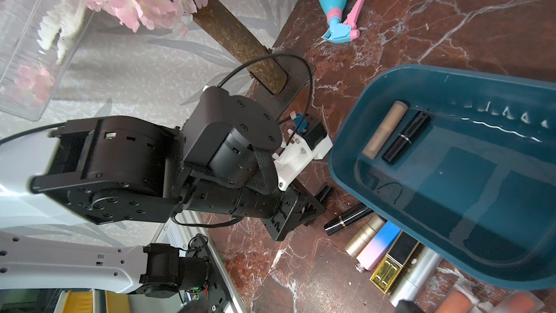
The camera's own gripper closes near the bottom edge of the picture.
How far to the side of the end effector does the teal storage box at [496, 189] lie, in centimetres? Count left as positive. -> -21
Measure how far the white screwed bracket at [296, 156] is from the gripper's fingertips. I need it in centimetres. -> 20
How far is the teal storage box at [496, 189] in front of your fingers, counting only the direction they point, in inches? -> 6
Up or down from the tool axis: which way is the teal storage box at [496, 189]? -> down
